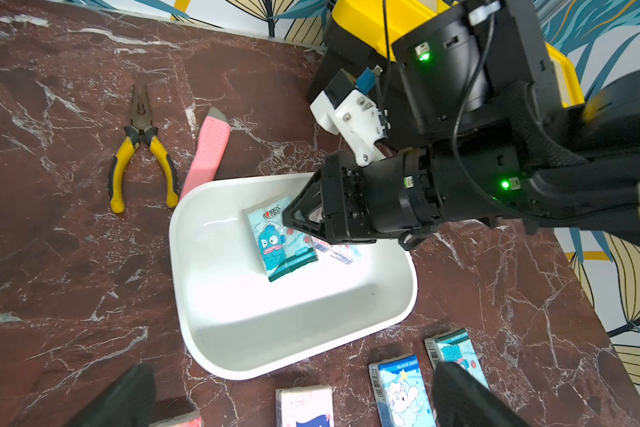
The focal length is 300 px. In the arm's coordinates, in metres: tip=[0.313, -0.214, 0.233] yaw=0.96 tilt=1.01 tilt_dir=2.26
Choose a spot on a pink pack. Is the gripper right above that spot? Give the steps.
Pink pack: pixel (342, 257)
Going straight down, the gripper lands at: (215, 375)
Gap right in the image ~ 0.145 m
Gap up in the image ~ 0.116 m
Image right, in the arm's axes = (cos(yaw), sin(yaw)) = (cos(0.96), sin(0.96)) = (0.574, 0.819)
Image up, in the arm's axes = (-sin(yaw), cos(yaw)) = (-0.819, 0.574)
Move = gap right * image right + gap up * image up = 0.145 * (0.574, 0.819) + 0.116 * (-0.819, 0.574) = (-0.012, 0.185) m
Target = tip + move = (0.313, -0.214) + (-0.012, 0.185) = (0.301, -0.029) m
Length of the move = sqrt((-0.012)**2 + 0.185**2) = 0.185 m
Lined up (within 0.02 m)? 0.185 >= 0.02, so no
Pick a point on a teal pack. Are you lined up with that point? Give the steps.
Teal pack: pixel (280, 246)
Going straight down, the gripper lands at: (215, 375)
Gap right in the image ~ 0.060 m
Gap up in the image ~ 0.114 m
Image right, in the arm's axes = (cos(yaw), sin(yaw)) = (cos(0.96), sin(0.96)) = (0.574, 0.819)
Image up, in the arm's axes = (-sin(yaw), cos(yaw)) = (-0.819, 0.574)
Move = gap right * image right + gap up * image up = 0.060 * (0.574, 0.819) + 0.114 * (-0.819, 0.574) = (-0.059, 0.115) m
Target = tip + move = (0.313, -0.214) + (-0.059, 0.115) = (0.254, -0.099) m
Length of the move = sqrt((-0.059)**2 + 0.115**2) = 0.129 m
Lined up (within 0.02 m)? 0.129 >= 0.02, so no
